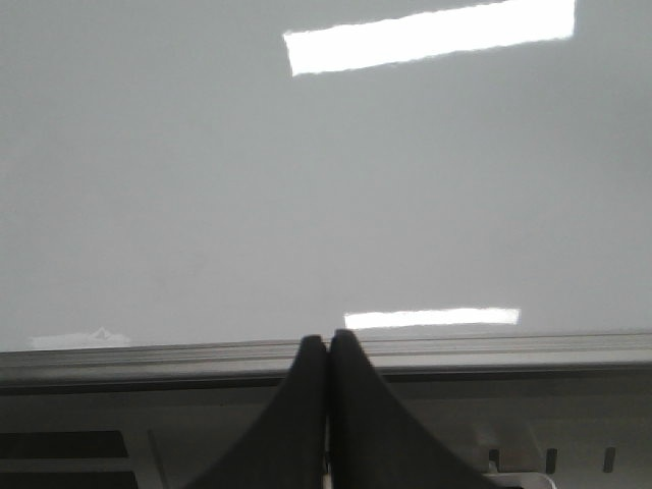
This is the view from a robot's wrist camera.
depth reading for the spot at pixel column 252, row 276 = 12.2 inches
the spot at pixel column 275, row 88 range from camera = 12.9 inches
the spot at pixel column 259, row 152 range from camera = 12.7 inches
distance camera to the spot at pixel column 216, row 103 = 13.1 inches
